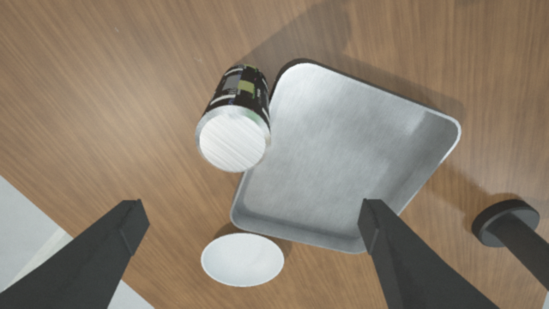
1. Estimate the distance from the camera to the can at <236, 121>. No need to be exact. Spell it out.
Seventeen centimetres
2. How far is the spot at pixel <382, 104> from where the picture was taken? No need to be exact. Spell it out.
Thirty-one centimetres
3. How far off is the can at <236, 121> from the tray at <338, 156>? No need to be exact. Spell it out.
Twenty-one centimetres
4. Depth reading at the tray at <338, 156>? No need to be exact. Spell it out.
Thirty-four centimetres
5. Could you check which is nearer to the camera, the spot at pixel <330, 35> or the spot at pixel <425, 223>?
The spot at pixel <330, 35>
